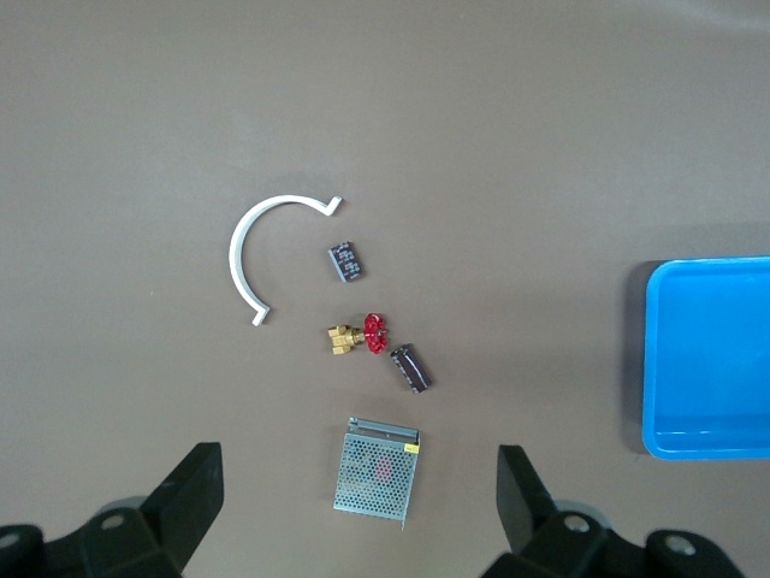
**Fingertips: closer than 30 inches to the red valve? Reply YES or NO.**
YES

